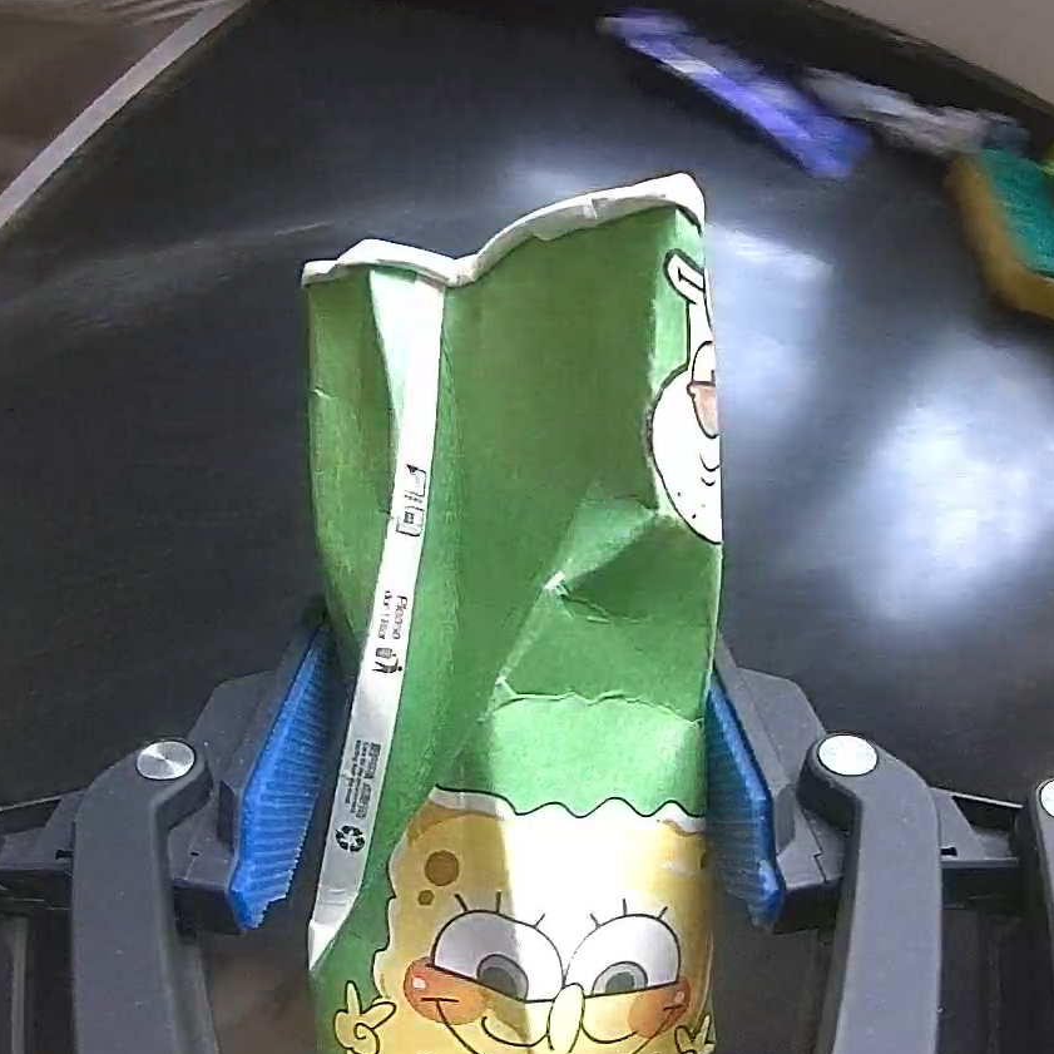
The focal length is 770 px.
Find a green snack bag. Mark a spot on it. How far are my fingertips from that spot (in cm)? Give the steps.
Where the fingertips would meet: pixel (494, 624), depth ≈ 13.1 cm
Green snack bag: pixel (511, 417), depth ≈ 9.6 cm
Ahead = object depth − fingertip depth = 9.6 − 13.1 = -3.5 cm
Right of the fingertips ≈ 0.2 cm
Down from the fingertips ≈ -3.5 cm
Total distance = √(ahead² + right² + down²) = √((-3.5)² + 0.2² + (-3.5)²) = 5.0 cm
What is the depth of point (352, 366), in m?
0.111
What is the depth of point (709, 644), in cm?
8.8
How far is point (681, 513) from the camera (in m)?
0.088
